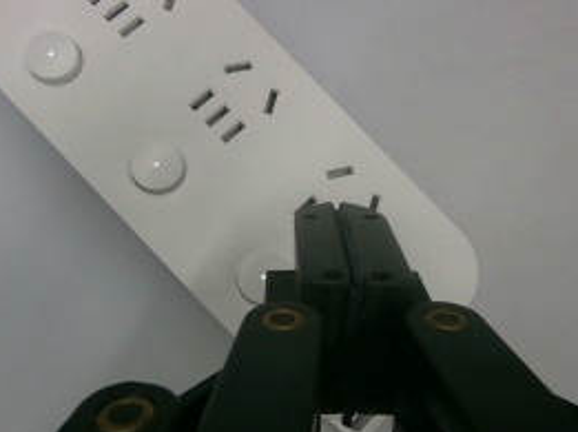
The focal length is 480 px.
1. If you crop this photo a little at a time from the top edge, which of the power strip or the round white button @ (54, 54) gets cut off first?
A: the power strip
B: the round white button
B
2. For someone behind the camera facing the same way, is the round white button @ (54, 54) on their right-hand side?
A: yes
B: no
B
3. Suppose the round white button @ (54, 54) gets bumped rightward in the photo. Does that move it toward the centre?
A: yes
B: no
A
